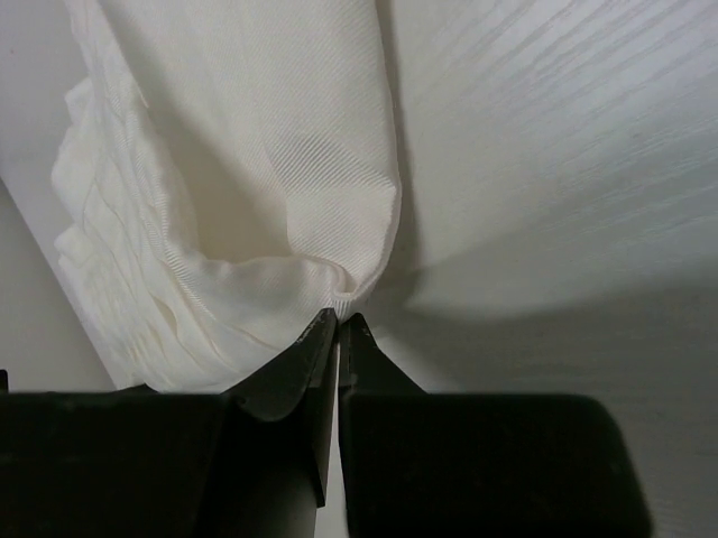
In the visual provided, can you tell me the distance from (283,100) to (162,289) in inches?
5.82

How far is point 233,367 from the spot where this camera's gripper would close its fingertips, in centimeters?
9.2

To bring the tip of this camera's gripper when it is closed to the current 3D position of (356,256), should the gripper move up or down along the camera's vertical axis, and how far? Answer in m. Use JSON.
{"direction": "up", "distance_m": 0.023}

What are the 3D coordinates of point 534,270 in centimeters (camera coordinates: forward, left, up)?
(10.8, -4.3, 0.1)

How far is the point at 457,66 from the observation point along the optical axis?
102mm

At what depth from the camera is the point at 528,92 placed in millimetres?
92

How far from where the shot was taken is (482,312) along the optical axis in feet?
0.408

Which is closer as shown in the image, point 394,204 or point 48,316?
point 394,204

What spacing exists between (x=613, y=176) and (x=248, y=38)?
11.5 centimetres

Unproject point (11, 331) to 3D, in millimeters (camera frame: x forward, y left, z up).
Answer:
(740, 593, -95)

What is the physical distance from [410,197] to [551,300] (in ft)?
0.156

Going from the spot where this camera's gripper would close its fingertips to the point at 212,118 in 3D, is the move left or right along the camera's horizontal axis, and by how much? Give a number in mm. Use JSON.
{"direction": "left", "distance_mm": 52}

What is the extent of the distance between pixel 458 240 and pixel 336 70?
0.057m

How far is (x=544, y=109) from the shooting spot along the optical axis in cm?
9.1

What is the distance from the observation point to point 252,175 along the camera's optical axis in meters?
0.169

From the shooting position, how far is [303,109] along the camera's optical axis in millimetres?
131

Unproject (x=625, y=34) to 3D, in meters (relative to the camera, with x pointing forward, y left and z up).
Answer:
(0.077, -0.047, 0.043)

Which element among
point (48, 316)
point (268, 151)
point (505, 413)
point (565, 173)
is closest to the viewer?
point (505, 413)

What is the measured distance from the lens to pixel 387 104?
11.6 cm

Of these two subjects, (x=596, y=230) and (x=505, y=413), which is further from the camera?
(x=596, y=230)

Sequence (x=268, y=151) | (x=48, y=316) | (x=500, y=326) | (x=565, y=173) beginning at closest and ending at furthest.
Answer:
(x=565, y=173) → (x=500, y=326) → (x=268, y=151) → (x=48, y=316)

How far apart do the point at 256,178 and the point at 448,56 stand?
9.1 cm

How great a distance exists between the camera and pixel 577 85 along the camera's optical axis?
85 millimetres

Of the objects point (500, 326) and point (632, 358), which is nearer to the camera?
point (632, 358)

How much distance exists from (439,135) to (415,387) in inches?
2.54

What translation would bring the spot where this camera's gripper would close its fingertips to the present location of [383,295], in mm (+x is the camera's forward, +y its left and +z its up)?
(1, -14, 10)

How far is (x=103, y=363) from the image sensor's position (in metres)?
0.802
